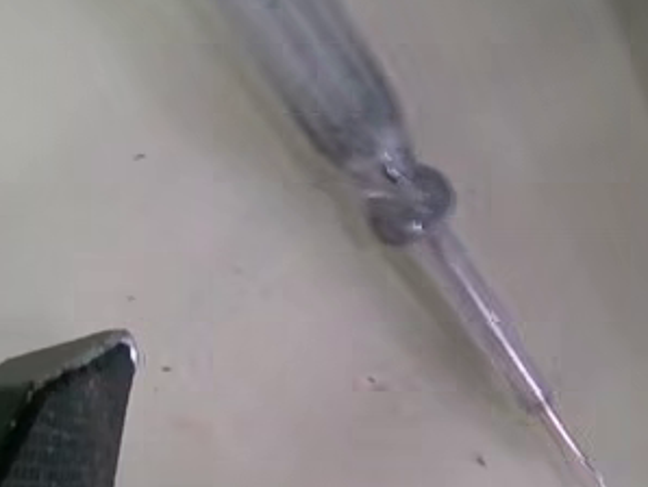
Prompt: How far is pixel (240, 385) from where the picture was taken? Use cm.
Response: 14.8

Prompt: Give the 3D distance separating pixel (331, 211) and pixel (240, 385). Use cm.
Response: 3.5

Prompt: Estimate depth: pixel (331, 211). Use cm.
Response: 13.8

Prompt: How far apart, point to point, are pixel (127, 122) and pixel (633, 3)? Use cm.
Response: 7.7

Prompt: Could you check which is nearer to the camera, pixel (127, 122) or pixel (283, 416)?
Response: pixel (127, 122)

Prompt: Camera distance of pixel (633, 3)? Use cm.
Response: 12.6

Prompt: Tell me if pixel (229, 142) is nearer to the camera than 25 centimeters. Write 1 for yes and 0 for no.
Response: 1

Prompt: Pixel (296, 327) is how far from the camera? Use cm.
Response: 14.5

